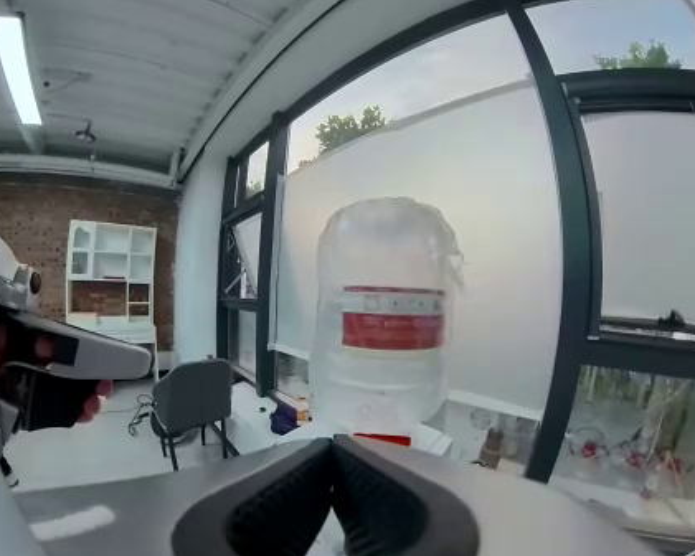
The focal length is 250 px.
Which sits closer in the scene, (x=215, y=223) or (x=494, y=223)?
(x=494, y=223)

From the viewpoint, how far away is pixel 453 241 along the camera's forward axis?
0.437m

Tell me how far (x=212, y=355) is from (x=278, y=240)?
1352 millimetres

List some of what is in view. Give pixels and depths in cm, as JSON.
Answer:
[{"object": "dispenser", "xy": [382, 302], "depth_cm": 37.7}]

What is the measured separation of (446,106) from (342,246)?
969 mm

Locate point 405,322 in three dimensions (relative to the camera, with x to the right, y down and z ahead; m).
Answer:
(0.089, 0.067, 0.373)

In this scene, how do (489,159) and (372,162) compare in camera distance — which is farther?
(372,162)

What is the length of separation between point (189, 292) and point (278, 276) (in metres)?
1.113

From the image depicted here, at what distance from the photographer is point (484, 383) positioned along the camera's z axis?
0.776 meters

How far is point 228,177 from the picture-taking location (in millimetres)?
2299

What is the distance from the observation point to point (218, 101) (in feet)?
5.489

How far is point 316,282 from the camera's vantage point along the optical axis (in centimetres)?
140.0

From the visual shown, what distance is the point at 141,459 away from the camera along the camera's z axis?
1.010 metres

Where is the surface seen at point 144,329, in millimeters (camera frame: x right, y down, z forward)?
(-1999, 450, 1983)

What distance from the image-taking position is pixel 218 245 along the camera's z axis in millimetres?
2235

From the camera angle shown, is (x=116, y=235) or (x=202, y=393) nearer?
(x=202, y=393)

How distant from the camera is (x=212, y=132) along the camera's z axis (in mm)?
1959

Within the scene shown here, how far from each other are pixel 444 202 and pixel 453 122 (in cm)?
35.6
